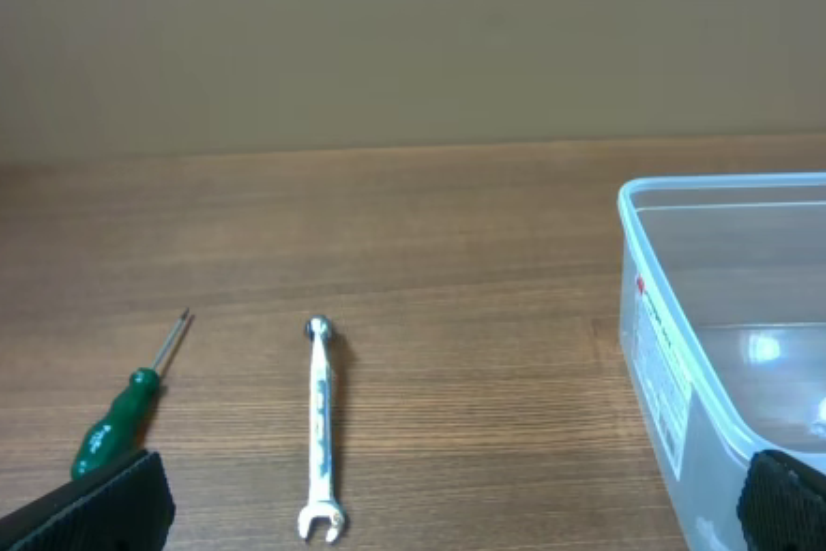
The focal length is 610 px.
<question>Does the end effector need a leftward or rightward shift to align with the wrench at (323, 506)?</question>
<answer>Left</answer>
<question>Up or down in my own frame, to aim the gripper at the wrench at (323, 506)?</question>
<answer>Down</answer>
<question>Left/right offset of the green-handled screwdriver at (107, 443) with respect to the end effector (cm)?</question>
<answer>17.2 centimeters left</answer>
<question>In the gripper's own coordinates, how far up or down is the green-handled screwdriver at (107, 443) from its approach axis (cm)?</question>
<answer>13.5 centimeters down</answer>
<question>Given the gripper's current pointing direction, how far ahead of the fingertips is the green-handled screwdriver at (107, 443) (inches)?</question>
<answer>About 6.1 inches</answer>
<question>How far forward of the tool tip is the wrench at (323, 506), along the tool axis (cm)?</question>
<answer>About 12.4 centimeters</answer>
